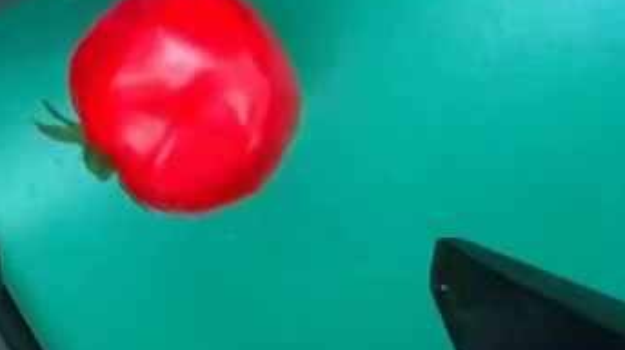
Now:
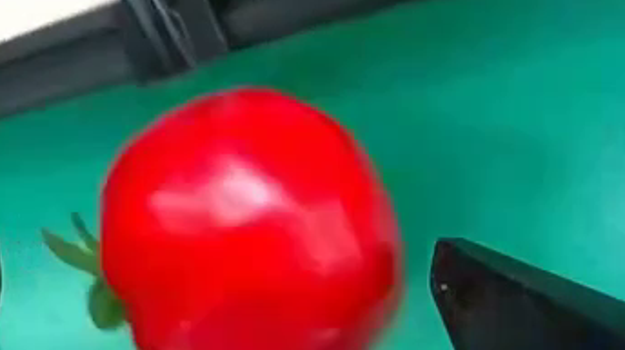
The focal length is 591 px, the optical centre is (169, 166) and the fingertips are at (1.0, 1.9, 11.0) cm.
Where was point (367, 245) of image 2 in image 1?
[273, 80]
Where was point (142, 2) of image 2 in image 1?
out of view
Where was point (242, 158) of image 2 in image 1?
[173, 37]
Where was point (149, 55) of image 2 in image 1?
out of view
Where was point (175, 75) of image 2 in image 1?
out of view
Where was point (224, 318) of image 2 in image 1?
[184, 152]
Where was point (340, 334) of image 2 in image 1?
[264, 144]
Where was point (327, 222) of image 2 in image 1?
[243, 71]
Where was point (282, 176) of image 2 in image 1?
[205, 45]
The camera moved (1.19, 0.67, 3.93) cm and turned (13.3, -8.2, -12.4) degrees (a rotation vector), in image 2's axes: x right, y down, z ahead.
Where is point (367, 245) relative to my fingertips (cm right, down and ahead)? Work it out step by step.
In image 1: (273, 80)
Lens distortion: small
With the camera's turn undone = (273, 80) rotated by (-13.3, 8.2, 12.4) degrees = (364, 251)
Parallax in y = 251 - 245 = 6 px, too small to triangulate
Depth ~ 10.6 cm
Right of the camera = (x - centre x) * depth / focal length = (367 - 169) * 10.6 / 591 = 3.6 cm
Down from the camera = (y - centre y) * depth / focal length = (245 - 166) * 10.6 / 591 = 1.4 cm
Offset = (right, down, depth) - fingertips = (3.6, 1.4, 10.6) - (1.0, 1.9, 11.0) = (2.6, -0.5, -0.4) cm
Between the fingers? maybe
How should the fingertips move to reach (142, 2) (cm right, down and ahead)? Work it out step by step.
In image 1: out of view, so can't triangulate
Depth ~ 14.3 cm
Right of the camera = (x - centre x) * depth / focal length = (142 - 169) * 14.3 / 591 = -0.7 cm
Down from the camera = (y - centre y) * depth / focal length = (2 - 166) * 14.3 / 591 = -4.0 cm
Offset = (right, down, depth) - fingertips = (-0.7, -4.0, 14.3) - (1.0, 1.9, 11.0) = (-1.7, -5.9, 3.3) cm
Between the fingers? no
